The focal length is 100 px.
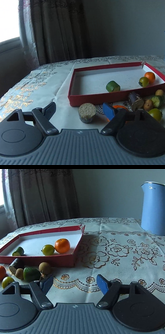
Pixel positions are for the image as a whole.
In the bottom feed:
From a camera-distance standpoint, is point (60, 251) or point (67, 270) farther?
point (60, 251)

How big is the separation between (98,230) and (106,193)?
2.669 ft

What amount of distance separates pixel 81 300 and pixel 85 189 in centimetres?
125.1

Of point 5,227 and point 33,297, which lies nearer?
point 33,297

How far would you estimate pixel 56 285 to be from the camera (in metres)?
0.175

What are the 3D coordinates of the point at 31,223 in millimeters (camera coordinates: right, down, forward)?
(-469, -260, 787)

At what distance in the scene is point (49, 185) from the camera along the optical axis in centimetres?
80.6

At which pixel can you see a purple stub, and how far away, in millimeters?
(16, 266), 197 millimeters

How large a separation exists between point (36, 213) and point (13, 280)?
2.756ft

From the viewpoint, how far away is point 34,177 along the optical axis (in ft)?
2.152

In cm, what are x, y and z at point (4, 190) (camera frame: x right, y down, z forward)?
(-72.6, -59.4, 55.0)

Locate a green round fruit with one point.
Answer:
[48,249]

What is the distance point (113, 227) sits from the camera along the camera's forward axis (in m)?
0.398

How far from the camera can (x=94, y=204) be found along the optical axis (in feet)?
3.577

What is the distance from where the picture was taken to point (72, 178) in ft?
3.374

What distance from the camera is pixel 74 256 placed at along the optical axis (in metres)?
0.215

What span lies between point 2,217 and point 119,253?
1065 mm

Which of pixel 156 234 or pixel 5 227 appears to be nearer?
pixel 156 234

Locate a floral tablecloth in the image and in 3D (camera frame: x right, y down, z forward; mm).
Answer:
[121, 250], at (106, -2, 249)

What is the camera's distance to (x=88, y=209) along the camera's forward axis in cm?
118.0

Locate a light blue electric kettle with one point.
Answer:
[157, 209]

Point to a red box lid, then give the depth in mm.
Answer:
(39,260), 211 mm
